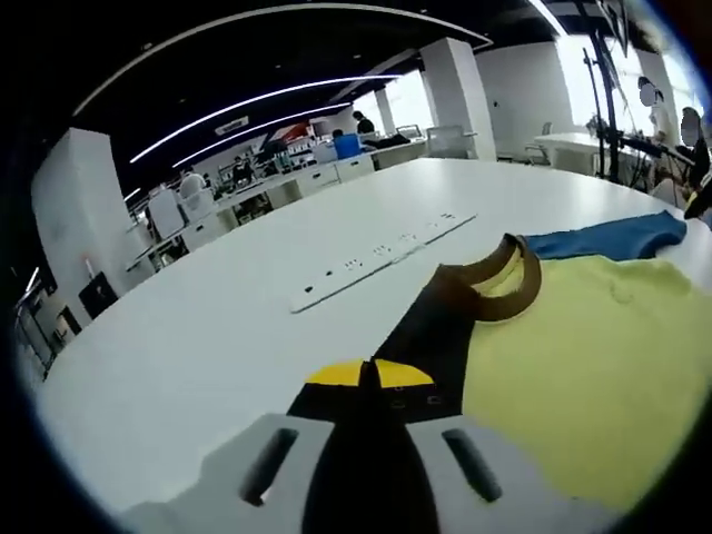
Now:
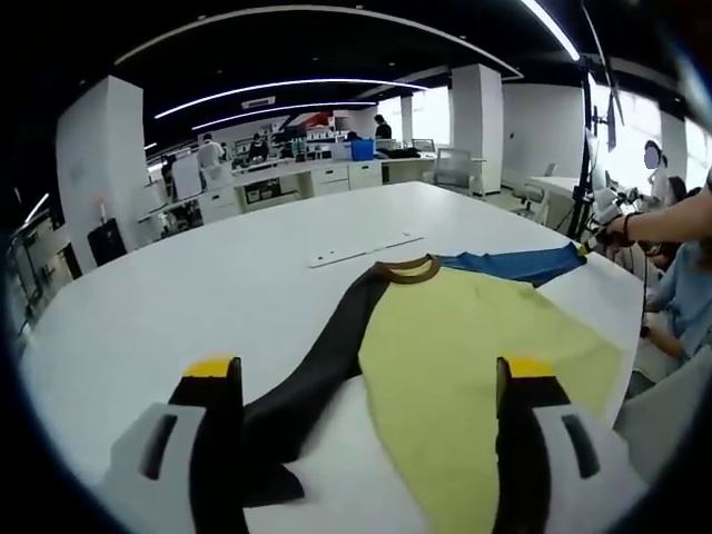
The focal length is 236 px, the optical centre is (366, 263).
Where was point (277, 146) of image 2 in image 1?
[261, 166]
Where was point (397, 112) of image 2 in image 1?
[374, 107]
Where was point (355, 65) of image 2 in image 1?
[321, 66]
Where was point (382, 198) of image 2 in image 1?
[386, 181]
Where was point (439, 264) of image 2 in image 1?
[534, 256]
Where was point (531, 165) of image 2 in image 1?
[521, 130]
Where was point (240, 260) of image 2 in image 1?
[194, 311]
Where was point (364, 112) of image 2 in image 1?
[341, 115]
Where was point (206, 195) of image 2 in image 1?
[190, 228]
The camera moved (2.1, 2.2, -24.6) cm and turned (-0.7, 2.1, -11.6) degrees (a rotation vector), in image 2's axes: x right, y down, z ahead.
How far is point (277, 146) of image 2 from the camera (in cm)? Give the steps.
Match in image 1: (261, 166)
Lens distortion: too large to triangulate
Depth: about 470.7 cm
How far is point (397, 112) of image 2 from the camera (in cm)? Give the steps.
Match in image 1: (374, 107)
Lens distortion: too large to triangulate
Depth: about 582.3 cm
